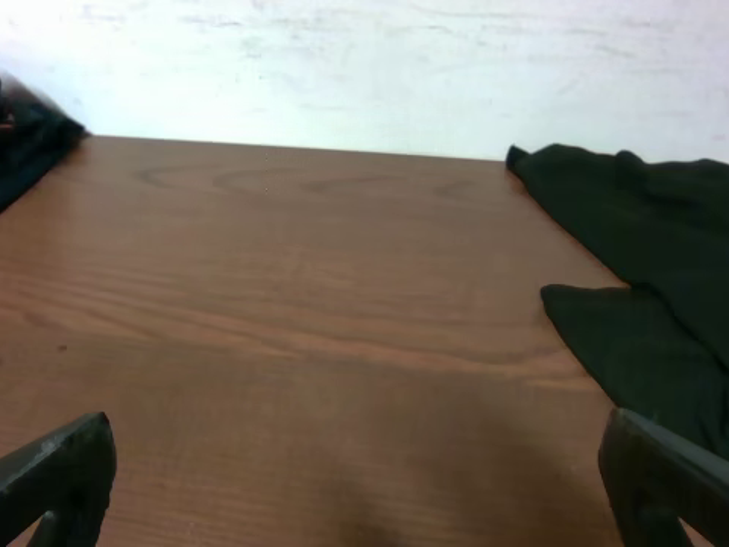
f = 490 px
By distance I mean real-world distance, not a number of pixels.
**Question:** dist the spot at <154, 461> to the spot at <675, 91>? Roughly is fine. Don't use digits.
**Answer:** Fifty-seven centimetres

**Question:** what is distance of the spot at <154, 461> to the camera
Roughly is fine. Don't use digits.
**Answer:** Twenty-six centimetres

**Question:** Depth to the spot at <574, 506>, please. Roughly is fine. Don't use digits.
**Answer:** Twenty-four centimetres

